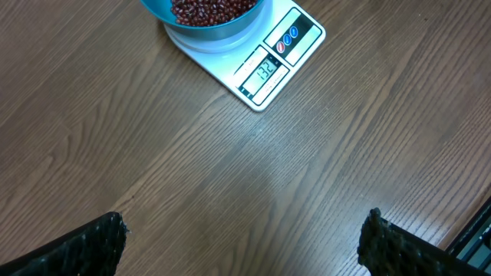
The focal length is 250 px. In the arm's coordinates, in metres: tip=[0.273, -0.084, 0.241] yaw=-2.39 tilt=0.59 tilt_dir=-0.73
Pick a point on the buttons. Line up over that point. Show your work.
Buttons: at (288, 40)
Where the gripper would land: (255, 187)
Offset right in the picture: about 0.043 m
Offset up in the picture: about 0.202 m
Picture right, in the arm's axes = (cos(yaw), sin(yaw)) = (cos(-2.39), sin(-2.39)) = (-0.731, -0.683)
Picture up, in the arm's axes = (-sin(yaw), cos(yaw)) = (0.683, -0.731)
Move = offset right * picture right + offset up * picture up = 0.043 * (-0.731, -0.683) + 0.202 * (0.683, -0.731) = (0.107, -0.177) m
New position = tip + move = (0.273, -0.084) + (0.107, -0.177) = (0.380, -0.261) m
Distance to move = sqrt(0.107^2 + (-0.177)^2) = 0.207 m
Lined up before the move (within 0.02 m)? 0.207 >= 0.02, so no
